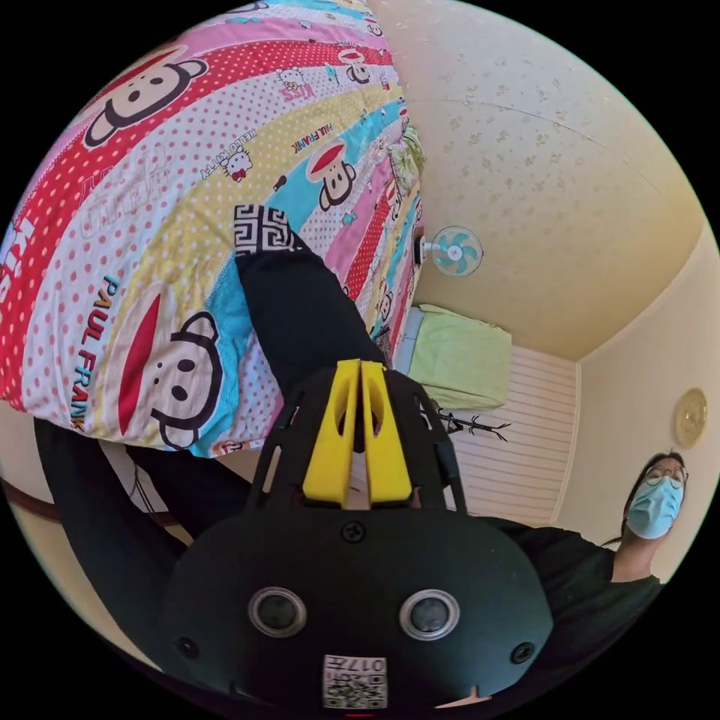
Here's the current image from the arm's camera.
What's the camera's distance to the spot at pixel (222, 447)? 1.0 feet
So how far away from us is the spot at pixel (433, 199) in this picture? 4.1 feet
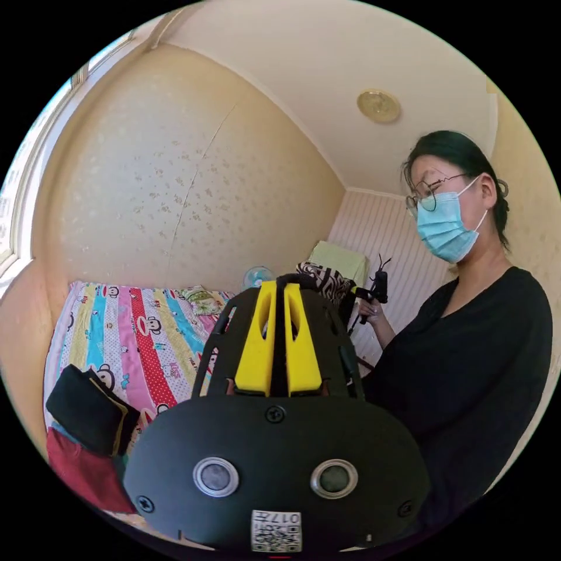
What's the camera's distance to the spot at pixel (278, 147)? 5.4 feet
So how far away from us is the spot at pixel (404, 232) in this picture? 7.7 feet
